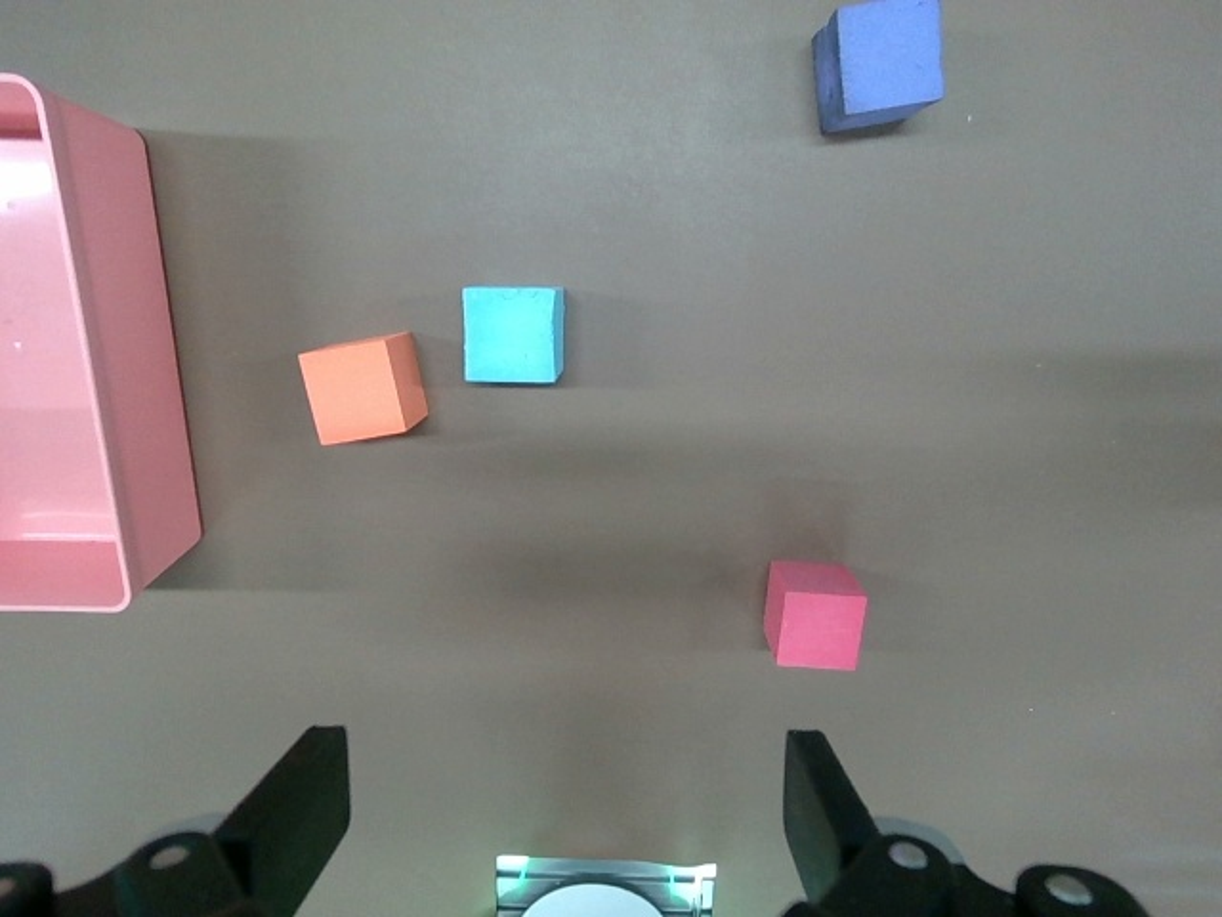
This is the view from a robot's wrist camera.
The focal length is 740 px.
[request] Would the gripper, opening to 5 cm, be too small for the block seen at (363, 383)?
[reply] yep
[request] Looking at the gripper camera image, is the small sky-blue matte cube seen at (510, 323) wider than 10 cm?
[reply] nope
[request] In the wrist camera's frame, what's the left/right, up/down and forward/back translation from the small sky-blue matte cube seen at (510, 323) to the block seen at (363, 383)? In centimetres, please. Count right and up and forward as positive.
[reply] [-9.8, -3.6, 1.3]
